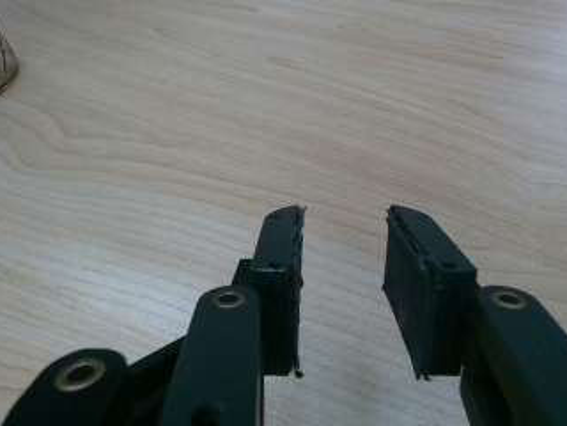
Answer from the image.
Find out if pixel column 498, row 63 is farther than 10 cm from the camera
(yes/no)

Yes

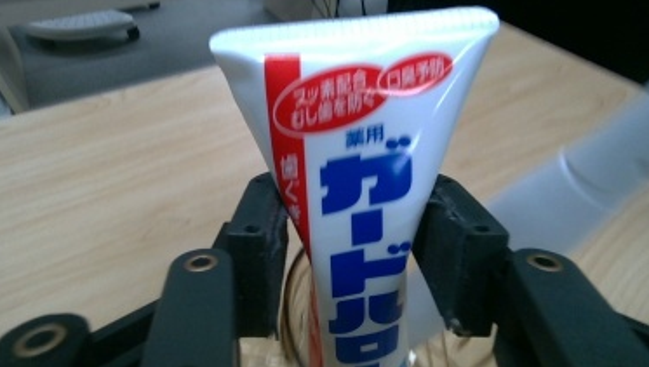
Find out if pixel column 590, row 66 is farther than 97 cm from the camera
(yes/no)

No

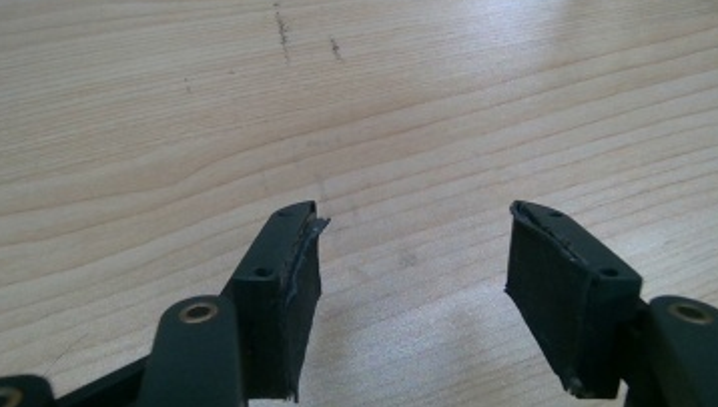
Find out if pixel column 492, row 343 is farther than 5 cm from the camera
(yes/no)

Yes

